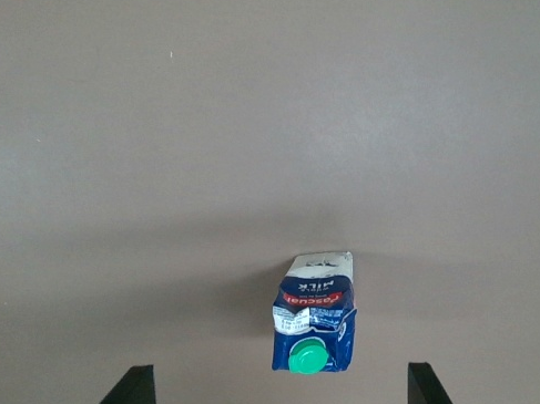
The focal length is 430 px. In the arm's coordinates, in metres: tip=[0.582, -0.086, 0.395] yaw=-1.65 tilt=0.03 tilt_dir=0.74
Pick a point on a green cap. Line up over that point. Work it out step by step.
Green cap: pixel (308, 356)
Where the gripper would land: (304, 231)
Gap right in the picture ≈ 0.008 m
Gap up in the picture ≈ -0.083 m
Picture right, in the arm's axes = (cos(yaw), sin(yaw)) = (cos(-1.65), sin(-1.65)) = (-0.079, -0.997)
Picture up, in the arm's axes = (-sin(yaw), cos(yaw)) = (0.997, -0.079)
Move = gap right × picture right + gap up × picture up = 0.008 × (-0.079, -0.997) + (-0.083) × (0.997, -0.079) = (-0.083, -0.001) m
New position = tip + move = (0.582, -0.086) + (-0.083, -0.001) = (0.499, -0.087) m
Distance to move = √((-0.083)² + (-0.001)²) = 0.083 m
Lined up before moving (within 0.02 m)? 0.083 ≥ 0.02, so no
